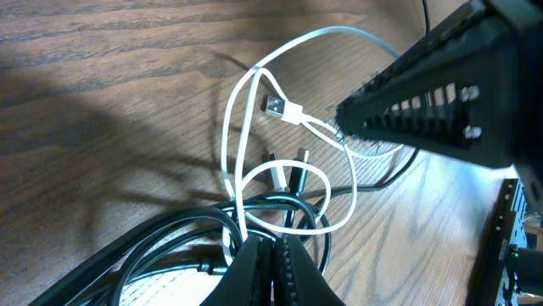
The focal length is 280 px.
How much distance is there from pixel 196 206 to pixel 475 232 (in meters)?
0.44

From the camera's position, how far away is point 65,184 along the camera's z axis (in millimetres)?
118

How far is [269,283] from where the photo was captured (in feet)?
0.25

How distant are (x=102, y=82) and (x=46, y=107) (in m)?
0.03

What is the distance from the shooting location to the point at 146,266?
132 mm

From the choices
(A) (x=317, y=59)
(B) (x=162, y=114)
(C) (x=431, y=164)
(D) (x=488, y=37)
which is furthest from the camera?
(C) (x=431, y=164)

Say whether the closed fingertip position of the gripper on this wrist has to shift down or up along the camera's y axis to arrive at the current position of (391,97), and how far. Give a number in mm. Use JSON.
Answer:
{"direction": "up", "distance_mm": 59}

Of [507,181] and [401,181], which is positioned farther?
[507,181]

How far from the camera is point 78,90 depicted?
125 millimetres

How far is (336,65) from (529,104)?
6.29 inches

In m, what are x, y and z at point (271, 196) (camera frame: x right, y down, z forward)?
(-0.002, 0.028, 0.176)

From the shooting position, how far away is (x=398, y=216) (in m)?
0.28

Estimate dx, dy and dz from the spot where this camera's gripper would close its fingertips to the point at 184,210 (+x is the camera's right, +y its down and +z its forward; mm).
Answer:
(-46, -4, 49)

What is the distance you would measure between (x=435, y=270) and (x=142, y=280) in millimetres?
326

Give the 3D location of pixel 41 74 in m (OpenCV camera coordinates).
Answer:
(-0.100, -0.034, 0.117)

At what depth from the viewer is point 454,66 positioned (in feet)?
0.35

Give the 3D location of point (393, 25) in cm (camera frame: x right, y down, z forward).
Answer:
(14.0, -15.0, 32.1)

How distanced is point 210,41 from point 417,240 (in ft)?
0.94

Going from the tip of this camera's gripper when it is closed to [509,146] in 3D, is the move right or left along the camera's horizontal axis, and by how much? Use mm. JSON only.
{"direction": "right", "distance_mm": 99}

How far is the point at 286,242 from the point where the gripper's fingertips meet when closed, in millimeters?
12

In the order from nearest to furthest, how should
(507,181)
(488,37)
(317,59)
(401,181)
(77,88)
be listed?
(488,37), (77,88), (317,59), (401,181), (507,181)

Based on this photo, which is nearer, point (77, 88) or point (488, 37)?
point (488, 37)

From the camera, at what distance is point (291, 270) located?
2.74 inches

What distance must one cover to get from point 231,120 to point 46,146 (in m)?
0.09

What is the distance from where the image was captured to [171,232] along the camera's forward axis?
14.1cm

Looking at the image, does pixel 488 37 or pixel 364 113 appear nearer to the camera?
pixel 488 37

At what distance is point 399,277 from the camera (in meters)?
0.27
